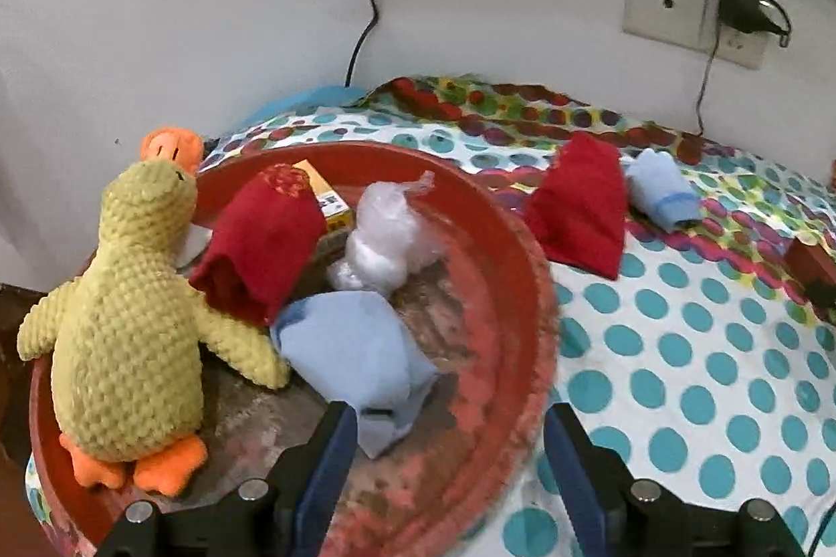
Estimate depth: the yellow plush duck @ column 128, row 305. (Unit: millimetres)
approx. 151 millimetres
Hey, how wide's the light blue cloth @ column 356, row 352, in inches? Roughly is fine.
approx. 2 inches
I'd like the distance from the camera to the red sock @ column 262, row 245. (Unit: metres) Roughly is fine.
approx. 0.18 metres
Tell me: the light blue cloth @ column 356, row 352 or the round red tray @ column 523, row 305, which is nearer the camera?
the light blue cloth
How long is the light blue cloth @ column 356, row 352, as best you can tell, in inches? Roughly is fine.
approx. 3 inches
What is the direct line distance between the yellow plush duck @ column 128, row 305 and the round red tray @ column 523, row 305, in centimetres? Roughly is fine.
approx. 20 centimetres
